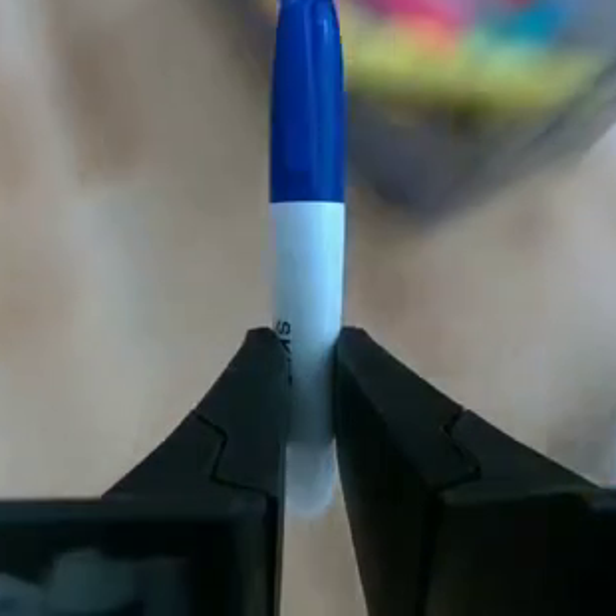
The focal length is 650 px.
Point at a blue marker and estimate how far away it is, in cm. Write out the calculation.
Location: (307, 110)
Endpoints: (275, 247), (342, 247)
Apparent span = 342 − 275 = 67 px
Actual span ≈ 1.0 cm
Distance from the camera = focal length × actual span / apparent span = 650 × 1.0 / 67 = 9.7 cm
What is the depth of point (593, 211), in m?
0.249
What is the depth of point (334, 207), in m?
0.098
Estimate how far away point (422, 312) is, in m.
0.231
